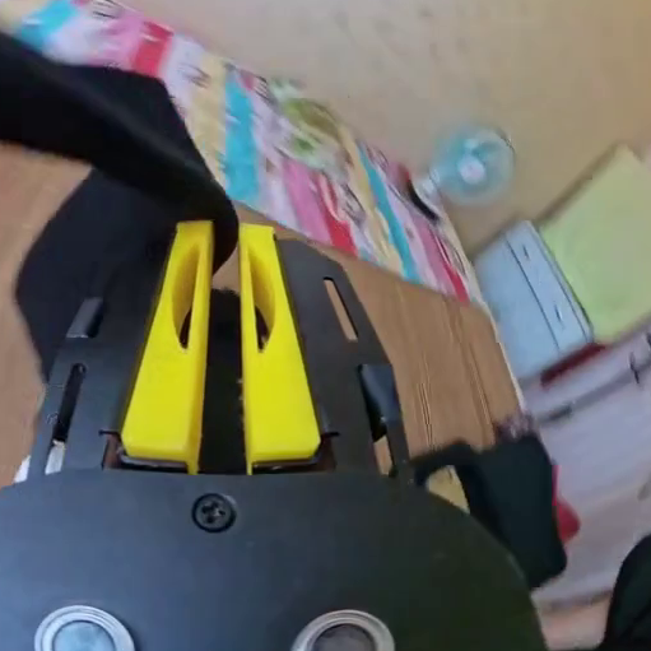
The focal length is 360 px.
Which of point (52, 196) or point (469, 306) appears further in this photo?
point (469, 306)

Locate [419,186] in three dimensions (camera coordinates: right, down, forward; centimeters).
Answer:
(50.0, -66.5, 171.9)

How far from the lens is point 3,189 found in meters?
0.383

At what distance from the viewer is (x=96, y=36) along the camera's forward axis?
0.651m

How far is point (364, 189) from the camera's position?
133.9 centimetres

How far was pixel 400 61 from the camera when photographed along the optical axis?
127.2cm

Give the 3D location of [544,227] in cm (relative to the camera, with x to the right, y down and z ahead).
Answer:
(170.4, -62.3, 247.7)

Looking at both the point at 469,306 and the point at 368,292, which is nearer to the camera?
the point at 368,292

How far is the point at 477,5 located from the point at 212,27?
1.135 m

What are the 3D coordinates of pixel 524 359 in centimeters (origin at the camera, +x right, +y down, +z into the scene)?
(131.7, 28.1, 228.3)

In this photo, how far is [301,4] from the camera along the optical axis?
3.185 ft

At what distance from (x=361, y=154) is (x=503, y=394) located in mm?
1150

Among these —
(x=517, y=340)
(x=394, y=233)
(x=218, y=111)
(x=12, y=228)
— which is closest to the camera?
(x=12, y=228)

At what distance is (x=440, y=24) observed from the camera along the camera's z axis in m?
1.140

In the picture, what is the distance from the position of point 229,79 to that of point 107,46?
1.525ft

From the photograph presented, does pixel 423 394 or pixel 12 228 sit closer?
pixel 12 228

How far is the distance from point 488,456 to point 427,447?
171mm

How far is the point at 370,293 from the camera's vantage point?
3.306 feet

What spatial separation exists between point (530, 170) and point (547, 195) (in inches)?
15.09

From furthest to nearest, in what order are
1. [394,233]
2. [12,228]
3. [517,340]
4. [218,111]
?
[517,340] → [394,233] → [218,111] → [12,228]

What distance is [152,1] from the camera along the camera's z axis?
809mm

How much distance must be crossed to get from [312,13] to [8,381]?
1.468m

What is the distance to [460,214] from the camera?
227.4 centimetres
